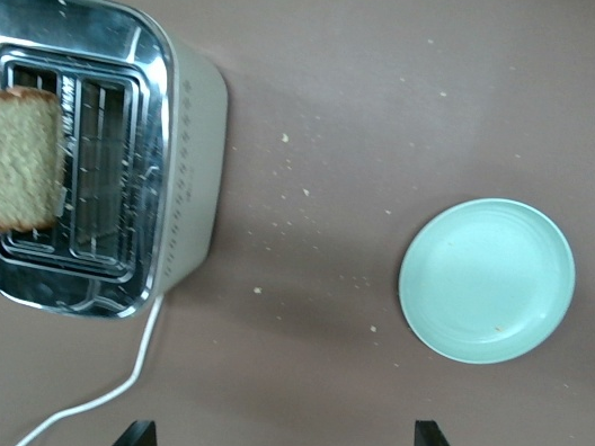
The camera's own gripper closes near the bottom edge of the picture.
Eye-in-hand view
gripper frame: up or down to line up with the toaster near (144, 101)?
up
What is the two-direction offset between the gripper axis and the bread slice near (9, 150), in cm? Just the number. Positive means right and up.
(-20.9, 13.1)
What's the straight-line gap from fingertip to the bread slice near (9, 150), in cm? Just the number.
29.4
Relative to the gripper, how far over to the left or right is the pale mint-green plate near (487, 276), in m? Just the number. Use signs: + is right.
0.214
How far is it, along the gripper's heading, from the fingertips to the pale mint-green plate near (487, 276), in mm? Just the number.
355
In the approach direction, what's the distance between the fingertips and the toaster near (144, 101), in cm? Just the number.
17.3
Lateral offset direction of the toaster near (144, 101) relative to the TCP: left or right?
left
